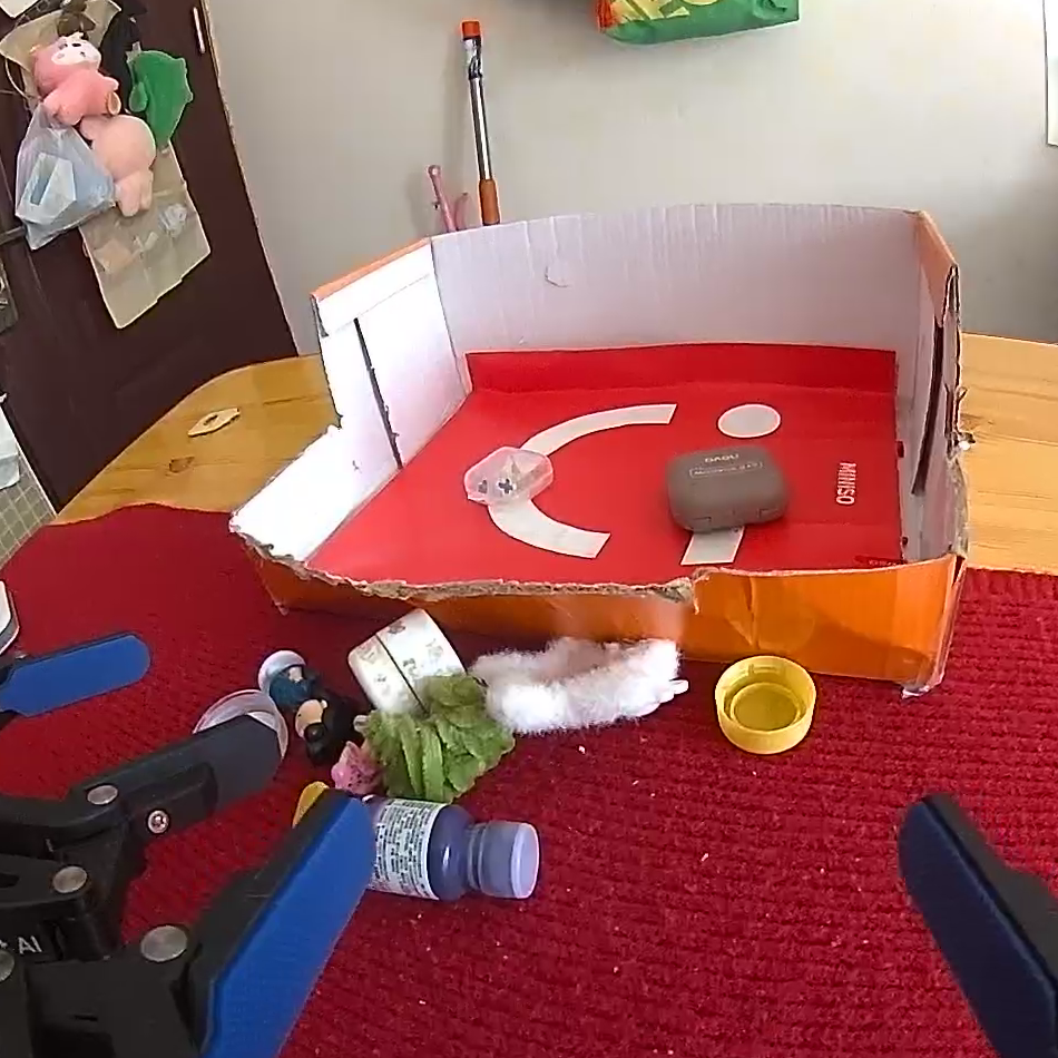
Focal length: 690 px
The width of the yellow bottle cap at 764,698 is 31 mm.
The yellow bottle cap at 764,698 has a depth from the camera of 215 mm.
